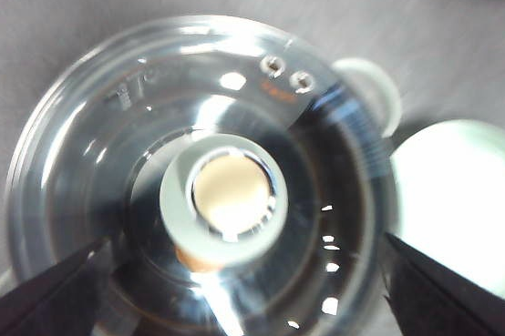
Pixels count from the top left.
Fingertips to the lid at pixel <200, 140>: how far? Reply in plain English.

From the end effector fingertips to the lid at pixel <200, 140> it is 4.5 inches.

